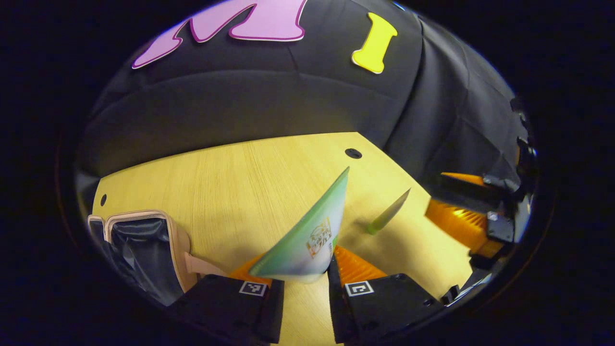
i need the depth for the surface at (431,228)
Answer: 32.9 centimetres.
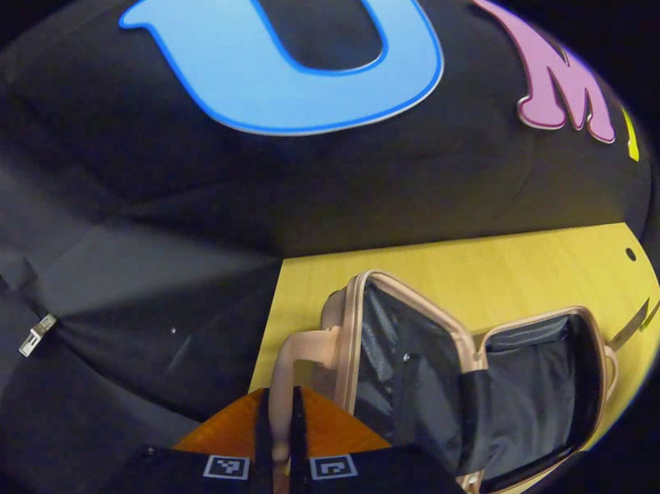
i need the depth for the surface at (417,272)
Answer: 41.2 centimetres.
